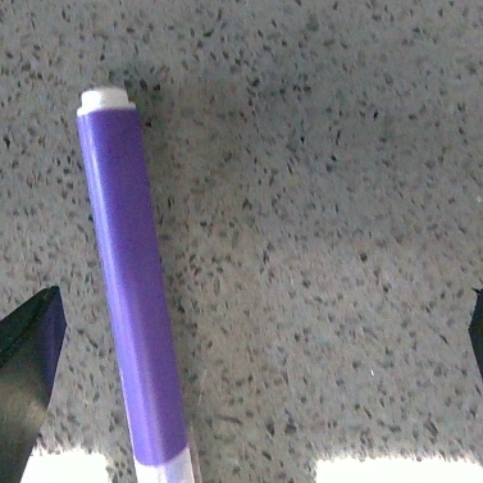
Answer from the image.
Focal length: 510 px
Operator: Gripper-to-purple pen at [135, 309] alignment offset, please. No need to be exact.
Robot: left: 1 in, down: 1 in
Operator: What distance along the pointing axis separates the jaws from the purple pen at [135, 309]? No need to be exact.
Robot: 1 in
